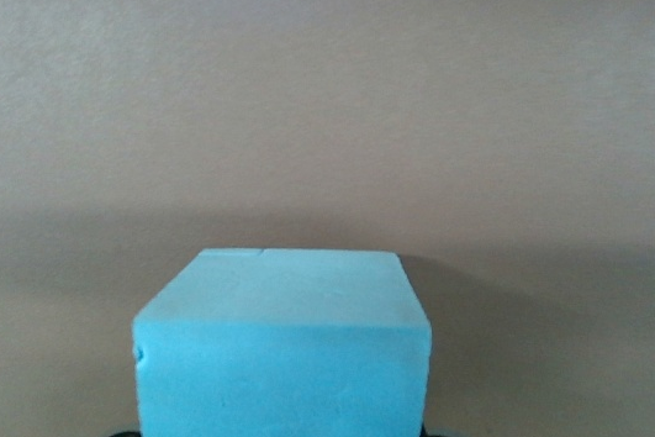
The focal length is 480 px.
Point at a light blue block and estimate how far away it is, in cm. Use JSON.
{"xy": [284, 357], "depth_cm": 10.0}
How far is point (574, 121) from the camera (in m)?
0.154
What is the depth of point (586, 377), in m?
0.169
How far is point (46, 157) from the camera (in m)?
0.164
